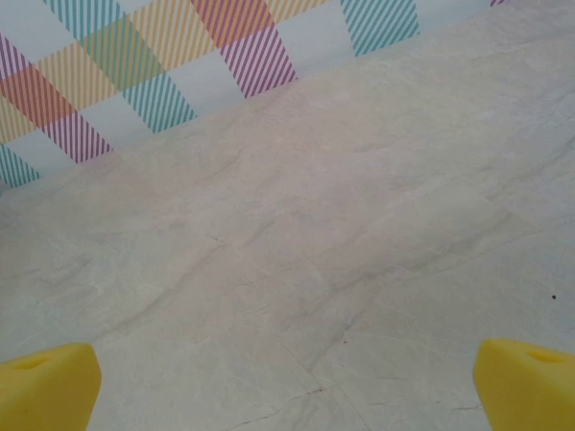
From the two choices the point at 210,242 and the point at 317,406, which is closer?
the point at 317,406

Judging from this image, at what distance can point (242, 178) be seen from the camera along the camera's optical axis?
0.46 meters

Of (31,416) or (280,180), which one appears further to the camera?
(280,180)

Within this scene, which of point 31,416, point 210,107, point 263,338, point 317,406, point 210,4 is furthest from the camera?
point 210,107

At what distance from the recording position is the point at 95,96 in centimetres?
58.0

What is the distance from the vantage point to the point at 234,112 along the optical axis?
1.831 ft

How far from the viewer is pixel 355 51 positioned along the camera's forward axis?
529mm

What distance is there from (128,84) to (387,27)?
0.38 metres

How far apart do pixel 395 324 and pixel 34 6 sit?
1.892 feet

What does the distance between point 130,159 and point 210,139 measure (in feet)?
0.51

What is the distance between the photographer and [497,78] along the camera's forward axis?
39.4 centimetres

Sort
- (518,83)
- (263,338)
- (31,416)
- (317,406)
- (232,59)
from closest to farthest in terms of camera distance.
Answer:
1. (31,416)
2. (317,406)
3. (263,338)
4. (518,83)
5. (232,59)

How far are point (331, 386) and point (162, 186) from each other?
0.36 metres

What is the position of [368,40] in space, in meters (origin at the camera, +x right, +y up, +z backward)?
(0.110, 0.239, -0.517)

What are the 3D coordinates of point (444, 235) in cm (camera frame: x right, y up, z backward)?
(12.9, -1.7, -31.2)

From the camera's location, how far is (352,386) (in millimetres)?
269

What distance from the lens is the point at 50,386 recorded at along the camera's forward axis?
0.07 m

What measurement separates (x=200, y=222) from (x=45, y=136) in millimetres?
400

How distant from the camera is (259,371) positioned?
11.91 inches

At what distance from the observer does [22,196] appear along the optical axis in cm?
67.7

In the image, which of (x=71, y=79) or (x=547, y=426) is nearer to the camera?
(x=547, y=426)

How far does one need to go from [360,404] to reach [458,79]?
0.35 meters

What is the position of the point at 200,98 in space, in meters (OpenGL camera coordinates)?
(-0.136, 0.182, -0.584)
